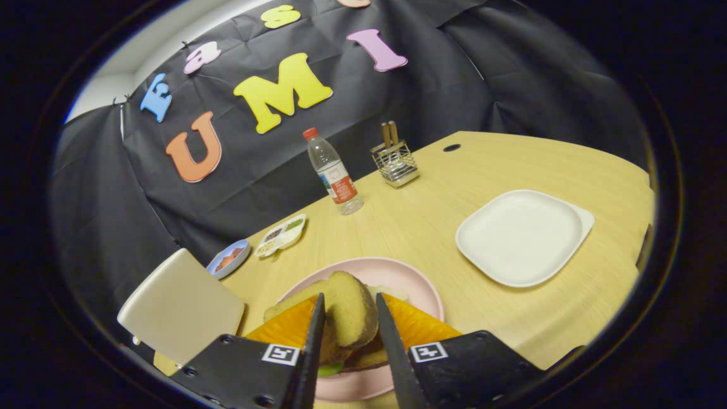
deeper of the pink plate located at (412, 289) and pixel (235, 324): Pixel (235, 324)
proximity winner pixel (495, 301) vs the white square tray located at (520, 236): Pixel (495, 301)
depth to the black cloth wall located at (450, 87): 72.3 cm
measured depth of pixel (196, 128): 63.6 cm
depth of the table located at (424, 220): 31.0 cm
